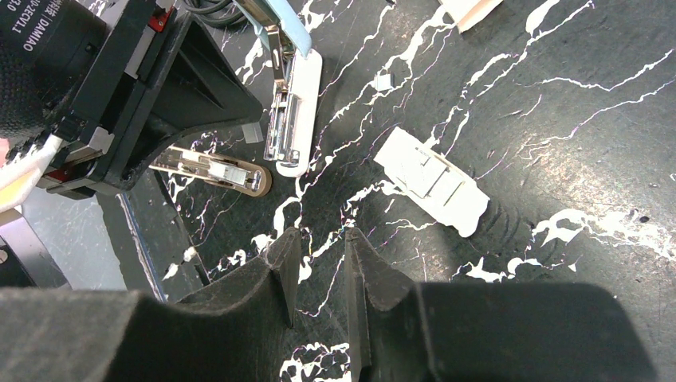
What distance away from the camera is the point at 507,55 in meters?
0.21

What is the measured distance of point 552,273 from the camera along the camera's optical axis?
0.623ft

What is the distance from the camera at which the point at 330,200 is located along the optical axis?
0.27 meters

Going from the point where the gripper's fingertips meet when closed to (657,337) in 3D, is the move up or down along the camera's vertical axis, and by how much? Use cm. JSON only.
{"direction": "down", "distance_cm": 5.1}

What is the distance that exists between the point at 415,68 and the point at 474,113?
5.4 centimetres

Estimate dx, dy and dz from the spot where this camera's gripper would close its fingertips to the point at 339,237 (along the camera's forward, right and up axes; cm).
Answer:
(11.5, 0.9, -1.5)

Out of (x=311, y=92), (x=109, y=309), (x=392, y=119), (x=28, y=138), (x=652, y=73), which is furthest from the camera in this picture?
(x=311, y=92)

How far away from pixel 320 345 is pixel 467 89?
21.3 centimetres

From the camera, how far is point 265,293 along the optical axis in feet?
0.27

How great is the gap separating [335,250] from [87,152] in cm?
17.3

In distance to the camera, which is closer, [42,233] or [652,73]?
[652,73]

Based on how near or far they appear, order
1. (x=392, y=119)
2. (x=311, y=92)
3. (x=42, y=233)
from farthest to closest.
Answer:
(x=42, y=233) > (x=311, y=92) > (x=392, y=119)

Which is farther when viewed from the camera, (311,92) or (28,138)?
(311,92)

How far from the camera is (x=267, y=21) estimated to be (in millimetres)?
247

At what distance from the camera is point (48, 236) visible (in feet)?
1.83

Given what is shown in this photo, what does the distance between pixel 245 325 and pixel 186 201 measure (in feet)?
1.10

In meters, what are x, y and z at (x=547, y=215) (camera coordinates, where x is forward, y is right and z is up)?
(0.193, 0.117, -0.012)

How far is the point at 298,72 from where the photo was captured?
10.56 inches

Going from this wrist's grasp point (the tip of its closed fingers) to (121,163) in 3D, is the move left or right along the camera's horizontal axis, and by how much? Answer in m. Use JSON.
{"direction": "left", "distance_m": 0.085}

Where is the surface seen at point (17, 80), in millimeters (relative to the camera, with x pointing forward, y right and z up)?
(127, -119, 42)

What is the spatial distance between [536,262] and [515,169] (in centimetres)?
5.4

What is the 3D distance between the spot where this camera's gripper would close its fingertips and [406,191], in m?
0.10

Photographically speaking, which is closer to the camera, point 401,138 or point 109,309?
point 109,309

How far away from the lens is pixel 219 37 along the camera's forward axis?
0.36m

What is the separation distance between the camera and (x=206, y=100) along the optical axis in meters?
0.20

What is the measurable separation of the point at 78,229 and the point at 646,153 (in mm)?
631

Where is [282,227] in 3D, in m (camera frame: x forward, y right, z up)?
(0.295, -0.048, -0.028)
